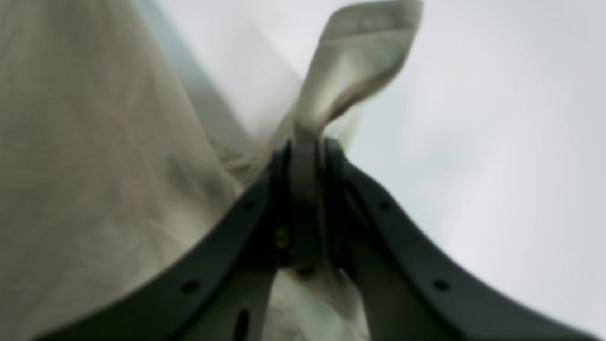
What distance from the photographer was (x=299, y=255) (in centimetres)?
9.9

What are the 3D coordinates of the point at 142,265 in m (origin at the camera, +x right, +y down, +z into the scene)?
(-0.097, 0.058, 0.189)

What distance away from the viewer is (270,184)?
0.094m

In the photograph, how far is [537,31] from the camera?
228mm

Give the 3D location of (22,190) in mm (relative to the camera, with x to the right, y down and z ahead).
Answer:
(-168, 12, 189)

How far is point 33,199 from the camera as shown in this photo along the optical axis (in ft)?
0.620

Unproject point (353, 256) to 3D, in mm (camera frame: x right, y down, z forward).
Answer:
(15, 26, 91)

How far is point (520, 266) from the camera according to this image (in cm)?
20.3

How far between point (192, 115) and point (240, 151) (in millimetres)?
38

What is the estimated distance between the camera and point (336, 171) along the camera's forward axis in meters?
0.097

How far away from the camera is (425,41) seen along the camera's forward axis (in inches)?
8.64

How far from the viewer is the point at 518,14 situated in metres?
0.228

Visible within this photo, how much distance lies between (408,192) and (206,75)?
15.5 centimetres

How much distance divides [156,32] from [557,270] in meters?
0.318

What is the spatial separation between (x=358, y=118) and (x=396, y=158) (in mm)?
37

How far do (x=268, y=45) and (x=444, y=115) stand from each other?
0.132 meters

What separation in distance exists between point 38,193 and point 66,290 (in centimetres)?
6.1

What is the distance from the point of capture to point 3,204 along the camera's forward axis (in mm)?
187
